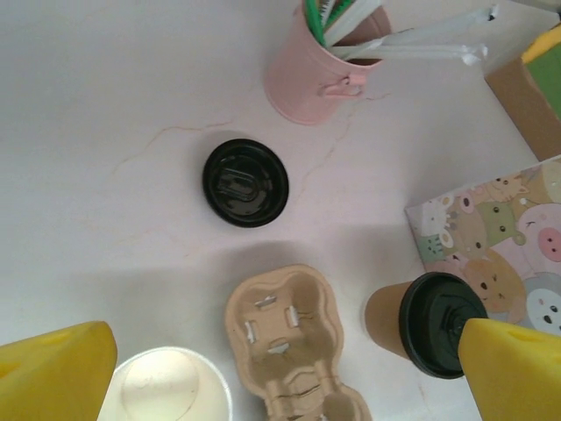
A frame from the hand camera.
(1) Assess if point (x=313, y=91) is at a larger distance from the camera than point (x=532, y=112).
Solution: no
(2) Would you say the coffee near (x=429, y=323) or the tray near (x=294, y=343) is farther from the camera?
Solution: the tray
(3) What is the distance between the camera and point (x=195, y=313)? Use centimeters.
Solution: 32 centimeters
(4) Between point (x=402, y=331) and point (x=269, y=39), what's closest to the camera?
Solution: point (x=402, y=331)
(5) Now find how far the tray near (x=294, y=343) is from point (x=402, y=331). Use centimeters.
Solution: 11 centimeters
(6) How far is it from point (x=532, y=112) over to the coffee near (x=429, y=323)? Use centimeters.
Solution: 41 centimeters
